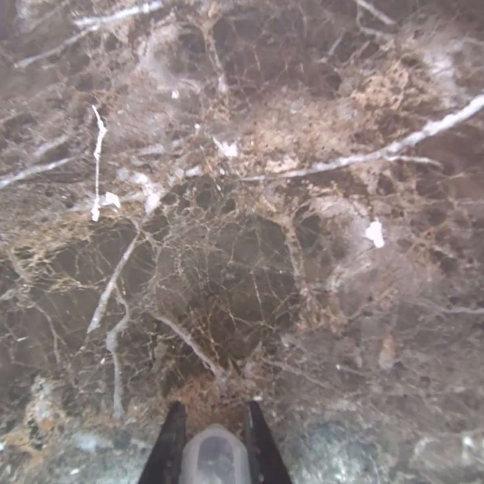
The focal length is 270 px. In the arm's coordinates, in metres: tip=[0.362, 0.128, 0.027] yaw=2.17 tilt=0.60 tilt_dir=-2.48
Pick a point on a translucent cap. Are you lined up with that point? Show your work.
Translucent cap: at (211, 455)
Going straight down, the gripper lands at: (210, 378)
Gap right in the image ≈ 0.001 m
Gap up in the image ≈ -0.024 m
Image right, in the arm's axes = (cos(yaw), sin(yaw)) = (cos(2.17), sin(2.17)) = (-0.564, 0.826)
Image up, in the arm's axes = (-sin(yaw), cos(yaw)) = (-0.826, -0.564)
Move = gap right × image right + gap up × image up = 0.001 × (-0.564, 0.826) + (-0.024) × (-0.826, -0.564) = (0.019, 0.014) m
New position = tip + move = (0.362, 0.128) + (0.019, 0.014) = (0.381, 0.142) m
Length of the move = √(0.019² + 0.014²) = 0.024 m
Lined up (within 0.02 m)? 0.024 ≥ 0.02, so no
